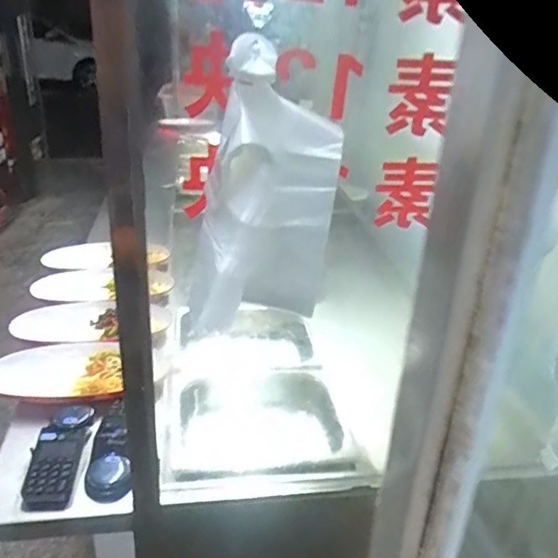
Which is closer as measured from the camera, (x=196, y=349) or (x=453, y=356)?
(x=453, y=356)

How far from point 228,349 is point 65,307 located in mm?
387

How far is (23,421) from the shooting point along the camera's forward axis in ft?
3.171

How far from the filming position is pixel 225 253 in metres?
0.582

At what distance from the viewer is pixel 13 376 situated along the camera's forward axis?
1037 millimetres

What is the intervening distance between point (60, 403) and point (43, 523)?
9.56 inches

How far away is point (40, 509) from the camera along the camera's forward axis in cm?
80.7

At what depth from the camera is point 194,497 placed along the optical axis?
2.762 feet

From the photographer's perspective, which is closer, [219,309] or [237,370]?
[219,309]

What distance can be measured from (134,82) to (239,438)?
0.808 meters

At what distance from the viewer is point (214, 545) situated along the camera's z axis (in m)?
0.920

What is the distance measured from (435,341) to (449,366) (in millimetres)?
14

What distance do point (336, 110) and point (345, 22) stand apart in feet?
0.289

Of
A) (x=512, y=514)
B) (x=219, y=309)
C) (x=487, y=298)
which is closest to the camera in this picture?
(x=487, y=298)

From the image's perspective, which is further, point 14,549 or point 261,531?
point 14,549

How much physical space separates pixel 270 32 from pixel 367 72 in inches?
4.61

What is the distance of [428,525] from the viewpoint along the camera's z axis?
27.2cm

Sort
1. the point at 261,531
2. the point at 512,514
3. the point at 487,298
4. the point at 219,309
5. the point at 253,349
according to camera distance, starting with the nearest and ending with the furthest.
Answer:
the point at 487,298 < the point at 219,309 < the point at 261,531 < the point at 512,514 < the point at 253,349

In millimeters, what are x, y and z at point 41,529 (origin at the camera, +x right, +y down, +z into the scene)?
(-349, 369, 806)

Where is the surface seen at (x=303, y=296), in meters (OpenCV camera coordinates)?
(0.029, 0.021, 0.658)

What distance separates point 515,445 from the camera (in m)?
0.909

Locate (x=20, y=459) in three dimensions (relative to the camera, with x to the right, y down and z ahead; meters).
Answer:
(-0.412, 0.288, 0.875)

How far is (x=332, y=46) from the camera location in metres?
0.569
